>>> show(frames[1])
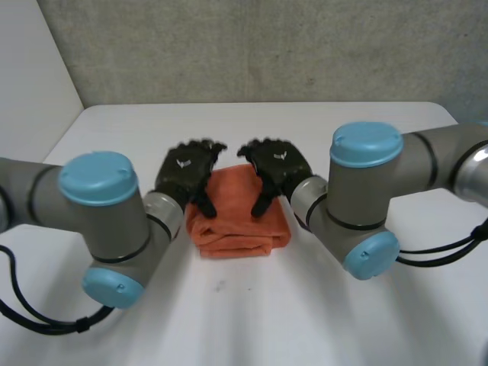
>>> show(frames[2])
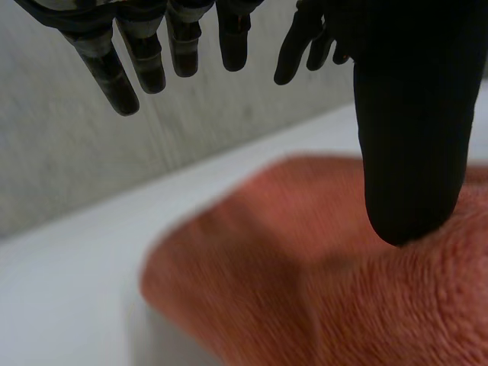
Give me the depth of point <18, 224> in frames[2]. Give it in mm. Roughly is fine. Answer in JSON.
{"answer_mm": 531}
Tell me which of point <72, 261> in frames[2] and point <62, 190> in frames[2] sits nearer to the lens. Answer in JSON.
{"answer": "point <72, 261> in frames[2]"}
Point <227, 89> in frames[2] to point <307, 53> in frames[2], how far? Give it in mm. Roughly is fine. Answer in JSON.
{"answer_mm": 242}
